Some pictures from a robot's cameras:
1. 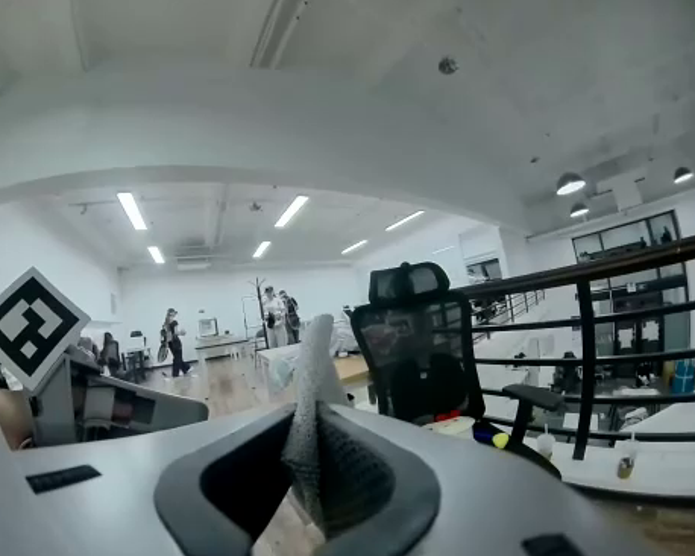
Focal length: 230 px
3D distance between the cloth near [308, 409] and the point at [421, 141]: 3.5 m.
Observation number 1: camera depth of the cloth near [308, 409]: 0.1 m.
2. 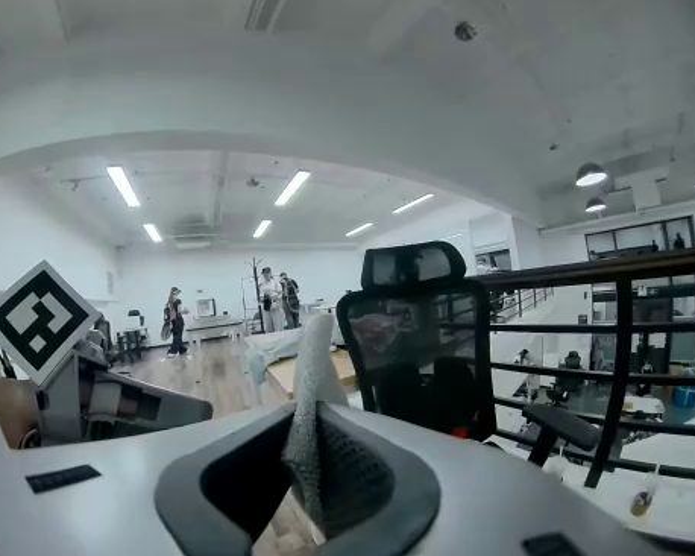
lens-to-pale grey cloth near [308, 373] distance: 0.1 m.
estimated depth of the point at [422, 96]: 2.3 m.
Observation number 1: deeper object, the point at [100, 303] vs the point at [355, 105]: The point at [100, 303].
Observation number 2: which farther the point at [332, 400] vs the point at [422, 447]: The point at [332, 400].
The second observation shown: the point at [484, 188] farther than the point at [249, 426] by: 3.1 m.
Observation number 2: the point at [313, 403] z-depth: 0.1 m.
